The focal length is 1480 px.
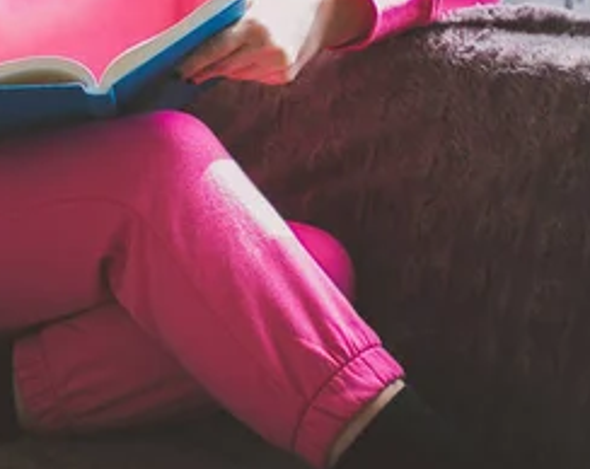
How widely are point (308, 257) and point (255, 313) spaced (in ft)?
0.23

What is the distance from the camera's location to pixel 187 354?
4.18 ft

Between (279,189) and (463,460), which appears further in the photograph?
(279,189)

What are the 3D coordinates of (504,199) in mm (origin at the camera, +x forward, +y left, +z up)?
(1404, -199, 33)

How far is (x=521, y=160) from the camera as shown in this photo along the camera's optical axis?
139cm

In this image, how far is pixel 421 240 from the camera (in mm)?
1471

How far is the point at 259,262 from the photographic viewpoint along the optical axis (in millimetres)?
1248

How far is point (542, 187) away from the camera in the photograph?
4.51 feet

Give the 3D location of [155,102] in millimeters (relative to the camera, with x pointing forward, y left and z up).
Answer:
(1403, 132, 125)

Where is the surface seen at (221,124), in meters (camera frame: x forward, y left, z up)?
(1.64, 0.08, 0.12)

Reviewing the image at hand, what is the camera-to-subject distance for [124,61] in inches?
48.3

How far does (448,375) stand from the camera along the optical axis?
145cm

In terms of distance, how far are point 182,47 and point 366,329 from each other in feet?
0.93

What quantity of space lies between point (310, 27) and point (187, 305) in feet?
1.03

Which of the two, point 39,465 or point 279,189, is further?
point 279,189

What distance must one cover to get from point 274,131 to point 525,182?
0.32 m

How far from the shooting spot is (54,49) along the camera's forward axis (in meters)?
1.54

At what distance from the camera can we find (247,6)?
1.34 metres

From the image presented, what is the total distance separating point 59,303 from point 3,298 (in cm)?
5

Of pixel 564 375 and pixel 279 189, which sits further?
pixel 279 189

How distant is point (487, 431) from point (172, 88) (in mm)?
443
